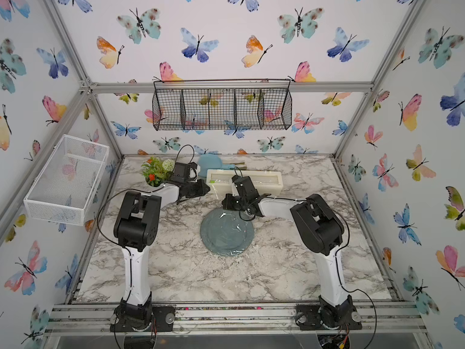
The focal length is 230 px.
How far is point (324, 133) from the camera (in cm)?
116.2
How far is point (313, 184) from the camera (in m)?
1.118
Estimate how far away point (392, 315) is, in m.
0.769
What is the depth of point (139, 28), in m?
0.809
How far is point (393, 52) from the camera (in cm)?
83.6
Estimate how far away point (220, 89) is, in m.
0.947
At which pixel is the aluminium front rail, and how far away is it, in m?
(58, 318), 0.765 m
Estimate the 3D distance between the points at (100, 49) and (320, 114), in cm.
95.4
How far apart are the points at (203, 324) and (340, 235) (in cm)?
51.4
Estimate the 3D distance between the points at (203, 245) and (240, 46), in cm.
76.8
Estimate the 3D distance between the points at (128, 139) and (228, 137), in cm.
52.0
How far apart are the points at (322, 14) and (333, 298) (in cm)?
89.2
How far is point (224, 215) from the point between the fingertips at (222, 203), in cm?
7.2
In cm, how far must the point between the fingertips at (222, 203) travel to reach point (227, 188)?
7.3
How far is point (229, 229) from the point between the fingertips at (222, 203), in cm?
13.3
